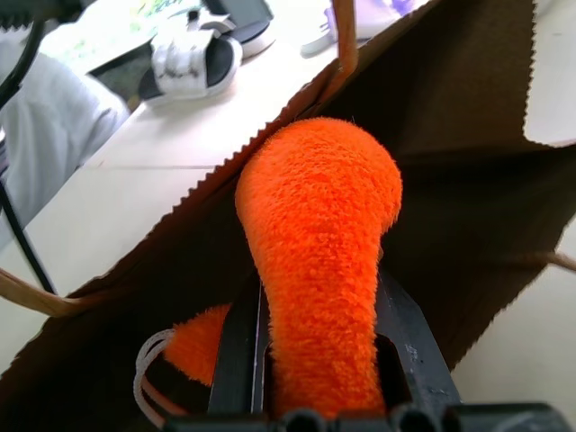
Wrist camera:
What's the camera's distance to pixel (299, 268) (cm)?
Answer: Around 6.0 centimetres.
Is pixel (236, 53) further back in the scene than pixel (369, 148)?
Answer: yep
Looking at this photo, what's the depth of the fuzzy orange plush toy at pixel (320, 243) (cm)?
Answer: 6.0 centimetres or so.
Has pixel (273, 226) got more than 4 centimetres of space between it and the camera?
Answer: yep
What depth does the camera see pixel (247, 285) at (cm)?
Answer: 7.9 centimetres or so.
